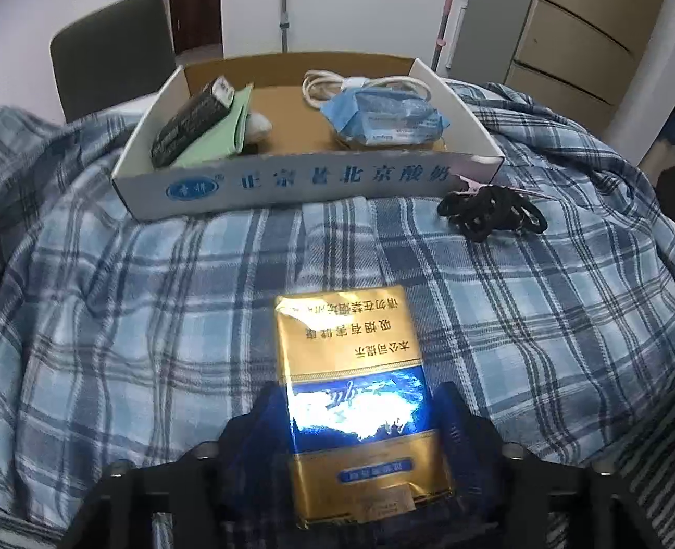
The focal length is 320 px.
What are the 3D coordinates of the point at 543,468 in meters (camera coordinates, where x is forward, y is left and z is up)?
(0.057, -0.051, -0.048)

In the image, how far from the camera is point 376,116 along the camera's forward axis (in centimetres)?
18.8

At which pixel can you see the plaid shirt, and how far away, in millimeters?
(126,318), 140 millimeters

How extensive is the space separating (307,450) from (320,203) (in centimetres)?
13.7

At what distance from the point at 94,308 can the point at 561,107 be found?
127.3 centimetres

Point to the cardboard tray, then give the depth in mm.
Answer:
[283, 183], 176 mm

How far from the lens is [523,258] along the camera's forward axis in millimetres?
182

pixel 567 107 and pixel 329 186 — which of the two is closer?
pixel 329 186

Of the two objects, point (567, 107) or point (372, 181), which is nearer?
point (372, 181)

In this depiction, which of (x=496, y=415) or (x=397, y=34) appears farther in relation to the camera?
(x=397, y=34)

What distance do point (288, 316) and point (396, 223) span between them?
0.328ft

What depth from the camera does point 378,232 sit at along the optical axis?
0.596 feet

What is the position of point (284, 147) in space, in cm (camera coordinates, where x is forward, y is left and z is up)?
(22.5, 4.0, 9.6)

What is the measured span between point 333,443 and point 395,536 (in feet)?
0.153

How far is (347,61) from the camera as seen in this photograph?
0.274 m

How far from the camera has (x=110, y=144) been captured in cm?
19.3

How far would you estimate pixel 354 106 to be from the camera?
177 mm

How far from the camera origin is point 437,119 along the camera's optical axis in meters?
0.194

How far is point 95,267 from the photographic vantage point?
15.3 cm

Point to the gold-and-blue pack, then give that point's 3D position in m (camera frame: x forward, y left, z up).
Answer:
[358,402], at (0.102, -0.007, -0.043)
